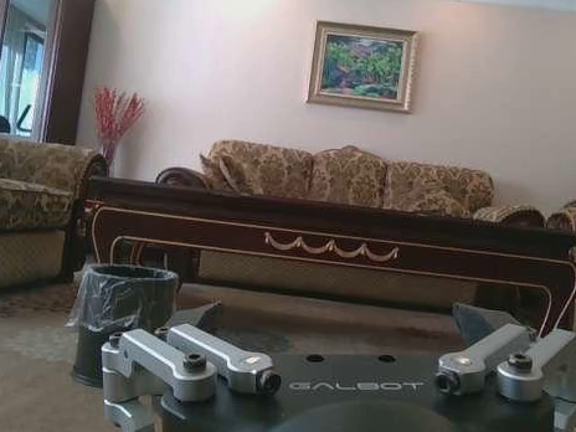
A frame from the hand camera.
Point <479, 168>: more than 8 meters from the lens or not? No
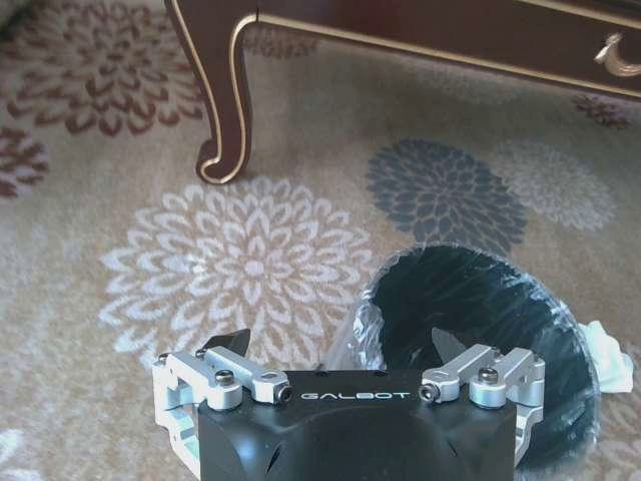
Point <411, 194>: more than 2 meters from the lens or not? No
